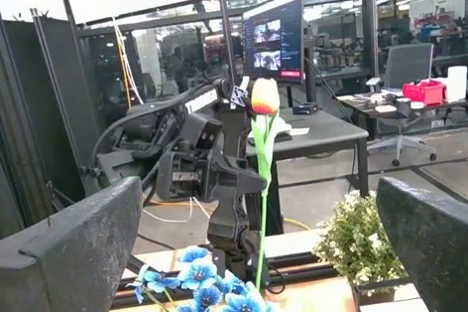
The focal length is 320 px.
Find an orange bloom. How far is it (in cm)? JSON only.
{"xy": [264, 97], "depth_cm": 39.6}
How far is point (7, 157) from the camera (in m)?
2.350
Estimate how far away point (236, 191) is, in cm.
40.3
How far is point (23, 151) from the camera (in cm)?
58.0
